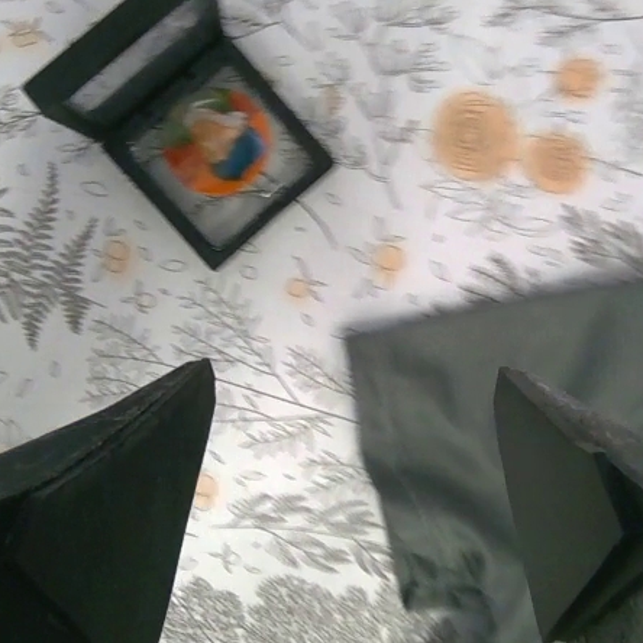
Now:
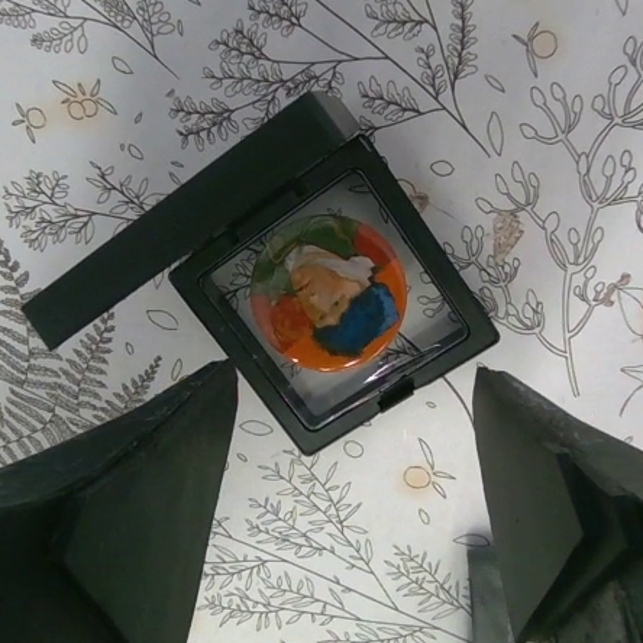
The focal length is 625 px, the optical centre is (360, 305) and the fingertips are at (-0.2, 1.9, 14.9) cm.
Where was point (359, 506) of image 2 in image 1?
[259, 319]
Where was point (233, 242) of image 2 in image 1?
[146, 117]
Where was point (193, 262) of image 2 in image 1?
[117, 137]
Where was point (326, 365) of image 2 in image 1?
[221, 191]
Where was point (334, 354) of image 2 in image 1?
[225, 180]
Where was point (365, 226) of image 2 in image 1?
[237, 93]
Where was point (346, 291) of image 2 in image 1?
[229, 135]
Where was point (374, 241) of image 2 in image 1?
[244, 101]
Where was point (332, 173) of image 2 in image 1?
[210, 66]
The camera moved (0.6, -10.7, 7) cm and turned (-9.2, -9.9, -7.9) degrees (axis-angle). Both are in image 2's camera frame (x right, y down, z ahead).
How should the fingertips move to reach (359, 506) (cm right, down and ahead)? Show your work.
In image 1: (259, 319)
Lens distortion: small
Corrected for the turn = (259, 319) rotated by (9.2, 9.9, 7.9) degrees = (373, 212)
Shift in y = 212 - 506 = -294 px
Pixels from centre = 212 - 305 = -93 px
Depth = (focal length * move down - pixels from centre * move ahead) / shift = (625 * (-10.7) - (-93) * 7) / (-294) = (-6687.5 - (-651)) / (-294) = -6036.5 / (-294) = 20.5 cm
Right of the camera = (x - centre x) * depth / focal length = (359 - 360) * 20.5 / 625 = 0.0 cm
Down from the camera = (y - centre y) * depth / focal length = (506 - 305) * 20.5 / 625 = 6.6 cm
Offset = (right, down, depth) - fingertips = (0.0, 6.6, 20.5) - (-0.2, 1.9, 14.9) = (0.2, 4.7, 5.6) cm
Between the fingers? no
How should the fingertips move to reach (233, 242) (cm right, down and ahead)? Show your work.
In image 1: (146, 117)
Lens distortion: small
Corrected for the turn = (146, 117) rotated by (9.2, 9.9, 7.9) degrees = (286, -10)
Shift in y = -10 - 242 = -252 px
Pixels from centre = -10 - 305 = -315 px
Depth = (focal length * move down - pixels from centre * move ahead) / shift = (625 * (-10.7) - (-315) * 7) / (-252) = (-6687.5 - (-2205)) / (-252) = -4482.5 / (-252) = 17.8 cm
Right of the camera = (x - centre x) * depth / focal length = (233 - 360) * 17.8 / 625 = -3.6 cm
Down from the camera = (y - centre y) * depth / focal length = (242 - 305) * 17.8 / 625 = -1.8 cm
Offset = (right, down, depth) - fingertips = (-3.6, -1.8, 17.8) - (-0.2, 1.9, 14.9) = (-3.4, -3.7, 2.9) cm
Between the fingers? no
